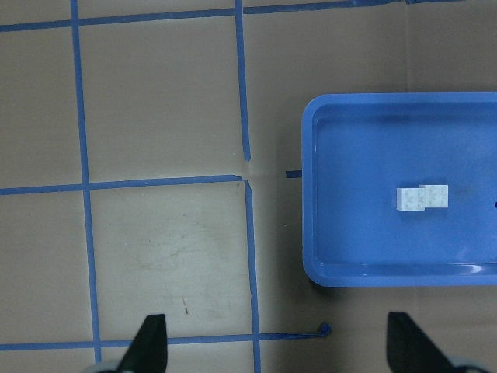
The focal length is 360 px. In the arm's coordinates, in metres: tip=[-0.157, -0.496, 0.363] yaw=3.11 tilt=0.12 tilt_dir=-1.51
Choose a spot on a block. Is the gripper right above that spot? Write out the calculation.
Block: pixel (409, 198)
Where the gripper would land: (264, 228)
Offset right in the image ≈ 0.204 m
Offset up in the image ≈ 0.040 m
Image right, in the arm's axes = (cos(yaw), sin(yaw)) = (cos(3.11), sin(3.11)) = (-1.000, 0.032)
Image up, in the arm's axes = (-sin(yaw), cos(yaw)) = (-0.032, -1.000)
Move = offset right × image right + offset up × image up = 0.204 × (-1.000, 0.032) + 0.040 × (-0.032, -1.000) = (-0.205, -0.033) m
New position = tip + move = (-0.157, -0.496) + (-0.205, -0.033) = (-0.362, -0.529) m
Length of the move = √((-0.205)² + (-0.033)²) = 0.208 m
Lined up (within 0.02 m)? 0.208 ≥ 0.02, so no
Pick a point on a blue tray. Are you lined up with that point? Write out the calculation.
Blue tray: pixel (371, 144)
Where the gripper would land: (264, 228)
Offset right in the image ≈ 0.157 m
Offset up in the image ≈ 0.120 m
Image right, in the arm's axes = (cos(yaw), sin(yaw)) = (cos(3.11), sin(3.11)) = (-1.000, 0.032)
Image up, in the arm's axes = (-sin(yaw), cos(yaw)) = (-0.032, -1.000)
Move = offset right × image right + offset up × image up = 0.157 × (-1.000, 0.032) + 0.120 × (-0.032, -1.000) = (-0.161, -0.115) m
New position = tip + move = (-0.157, -0.496) + (-0.161, -0.115) = (-0.318, -0.611) m
Length of the move = √((-0.161)² + (-0.115)²) = 0.198 m
Lined up (within 0.02 m)? 0.198 ≥ 0.02, so no
